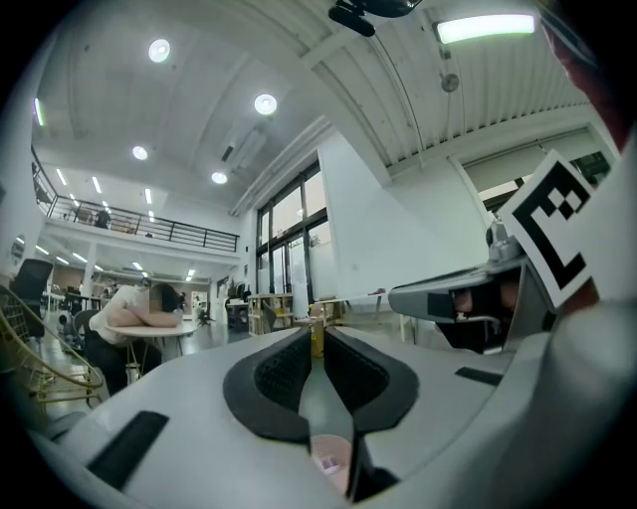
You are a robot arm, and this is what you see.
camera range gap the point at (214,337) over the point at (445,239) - 1.16 m
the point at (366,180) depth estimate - 2.40 m
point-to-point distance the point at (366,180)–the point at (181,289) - 6.61 m
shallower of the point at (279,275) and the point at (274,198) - The point at (279,275)
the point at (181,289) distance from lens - 4.21 m
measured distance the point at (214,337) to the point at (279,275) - 2.23 m
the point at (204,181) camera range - 4.33 m
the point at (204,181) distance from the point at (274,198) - 2.74 m
